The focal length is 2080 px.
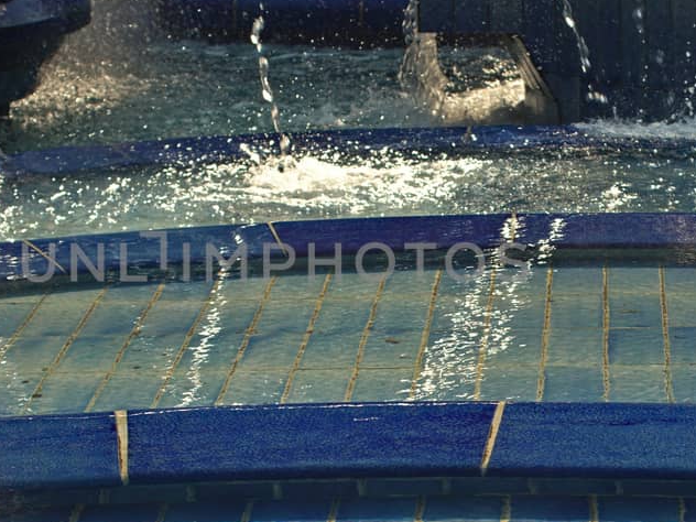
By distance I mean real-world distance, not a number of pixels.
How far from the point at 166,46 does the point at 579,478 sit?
9.69 meters

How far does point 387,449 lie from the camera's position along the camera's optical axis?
389cm

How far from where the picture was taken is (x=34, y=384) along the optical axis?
4999 millimetres

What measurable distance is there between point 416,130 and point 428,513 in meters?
4.98

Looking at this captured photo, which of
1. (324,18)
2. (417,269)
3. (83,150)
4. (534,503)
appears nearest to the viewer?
(534,503)

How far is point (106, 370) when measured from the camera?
5103 millimetres

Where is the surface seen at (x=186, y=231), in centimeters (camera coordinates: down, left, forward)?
(-9, 49, 630)

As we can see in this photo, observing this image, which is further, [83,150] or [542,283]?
[83,150]

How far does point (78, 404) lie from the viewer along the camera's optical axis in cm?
482

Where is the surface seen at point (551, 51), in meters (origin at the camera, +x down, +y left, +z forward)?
(-1.07, -1.03, 10.63)

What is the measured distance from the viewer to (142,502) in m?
3.84

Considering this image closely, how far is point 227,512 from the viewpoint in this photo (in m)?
3.78

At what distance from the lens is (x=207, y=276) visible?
19.6 feet

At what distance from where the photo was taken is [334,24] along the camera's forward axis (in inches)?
508

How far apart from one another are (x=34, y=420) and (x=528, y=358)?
4.65ft

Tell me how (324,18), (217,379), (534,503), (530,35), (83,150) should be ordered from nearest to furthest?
(534,503) < (217,379) < (83,150) < (530,35) < (324,18)

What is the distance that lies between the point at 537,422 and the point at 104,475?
0.83 metres

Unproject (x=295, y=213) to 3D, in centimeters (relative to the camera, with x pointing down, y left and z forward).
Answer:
(-17, 19, 747)

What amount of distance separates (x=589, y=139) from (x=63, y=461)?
4852mm

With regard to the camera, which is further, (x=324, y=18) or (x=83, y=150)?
(x=324, y=18)

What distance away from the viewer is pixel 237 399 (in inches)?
188

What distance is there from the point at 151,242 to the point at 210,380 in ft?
4.32

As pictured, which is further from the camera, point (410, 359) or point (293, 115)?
point (293, 115)
